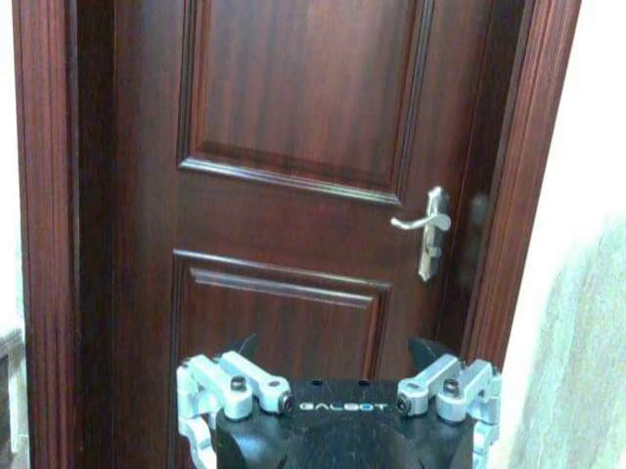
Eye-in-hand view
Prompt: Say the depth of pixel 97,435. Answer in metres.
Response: Looks like 0.670 metres.

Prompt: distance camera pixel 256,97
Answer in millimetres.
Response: Depth: 622 millimetres.

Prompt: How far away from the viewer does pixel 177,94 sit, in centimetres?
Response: Depth: 61.3 centimetres.

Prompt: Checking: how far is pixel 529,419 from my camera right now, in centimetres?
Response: Estimated at 67.1 centimetres.

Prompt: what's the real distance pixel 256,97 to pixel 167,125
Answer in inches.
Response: ~7.0 inches

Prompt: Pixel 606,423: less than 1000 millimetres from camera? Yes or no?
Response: Yes.

